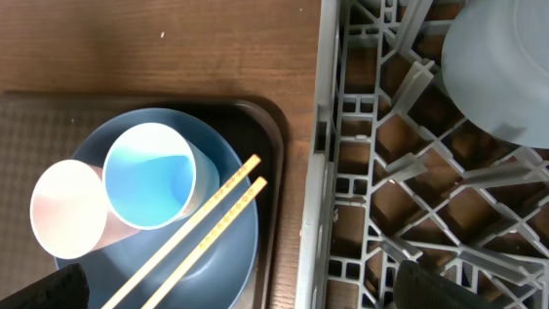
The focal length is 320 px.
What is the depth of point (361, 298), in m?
0.24
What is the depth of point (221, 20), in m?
0.32
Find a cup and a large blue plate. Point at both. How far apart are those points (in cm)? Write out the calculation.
Cup: pixel (160, 174), depth: about 28.8 cm
Large blue plate: pixel (196, 303), depth: about 28.3 cm
Difference across the image: about 12.0 cm
Depth difference = 28.8 - 28.3 = 0.5 cm
Straight-line distance = sqrt(difference across the image^2 + depth difference^2) = sqrt(12.0^2 + 0.5^2) = 12.0 cm
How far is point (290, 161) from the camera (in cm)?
28.8
